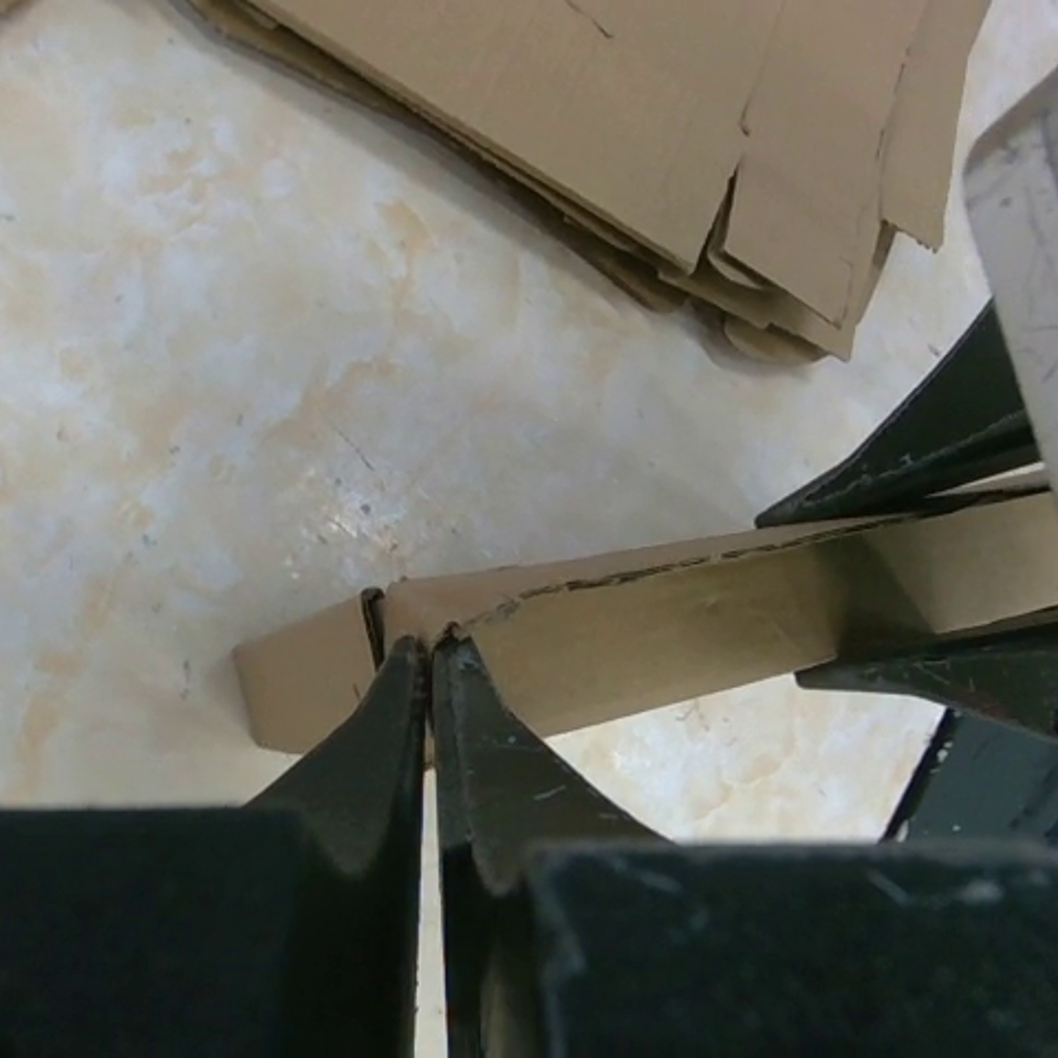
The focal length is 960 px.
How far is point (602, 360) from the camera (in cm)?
34.5
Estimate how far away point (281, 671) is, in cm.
24.2
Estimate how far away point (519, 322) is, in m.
0.336
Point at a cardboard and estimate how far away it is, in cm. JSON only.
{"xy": [618, 633], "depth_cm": 17.0}
